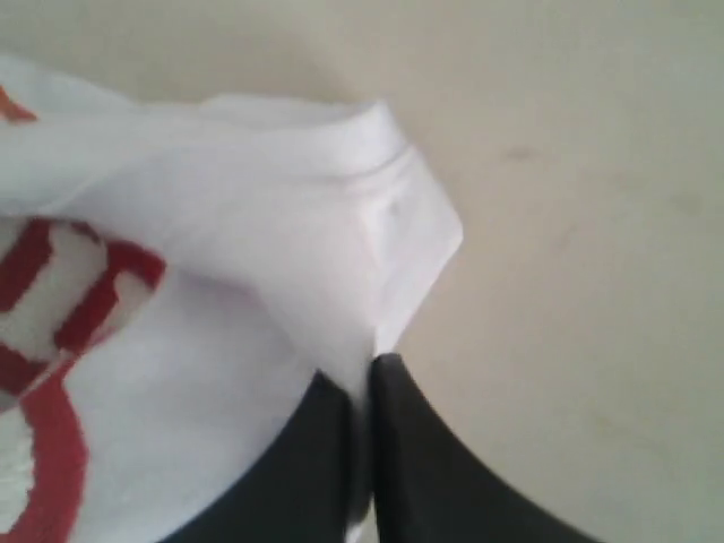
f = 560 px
How far does the camera sit from the seamed hem at (390, 182)?
About 18.0 centimetres
Okay, pixel (405, 195) versus pixel (296, 483): which one's closer to the camera?
Pixel (296, 483)
Along the viewing direction, how far away is pixel (630, 155)?
About 17.2 centimetres
I'd like the distance from the camera to pixel (378, 44).
About 19.4 centimetres
distance from pixel (604, 317) to the seamed hem at (390, 182)?
About 7.8 centimetres
